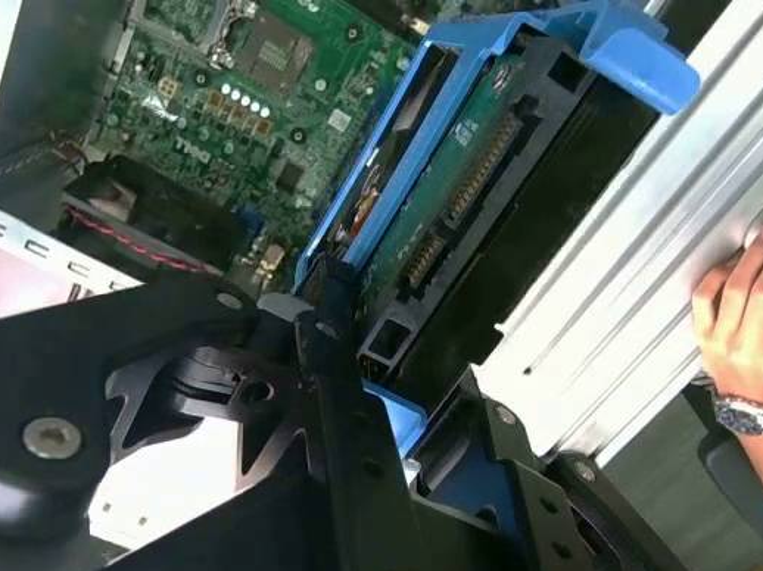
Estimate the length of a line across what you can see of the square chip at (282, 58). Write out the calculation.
Real size ≈ 4.0 cm
Edge pixels: (248, 38), (302, 70)
Size in the image = sqrt((302 - 248)^2 + (70 - 38)^2) = 63 px
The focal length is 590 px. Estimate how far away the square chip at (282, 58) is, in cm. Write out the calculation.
Distance from the camera = focal length * real size / size in the image = 590 * 4.0 / 63 = 37.5 cm
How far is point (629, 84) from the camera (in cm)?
10.1
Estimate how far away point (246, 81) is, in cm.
39.4
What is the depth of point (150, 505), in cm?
61.5
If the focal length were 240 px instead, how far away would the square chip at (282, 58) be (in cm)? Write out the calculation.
Distance from the camera = focal length * real size / size in the image = 240 * 4.0 / 63 = 15.2 cm
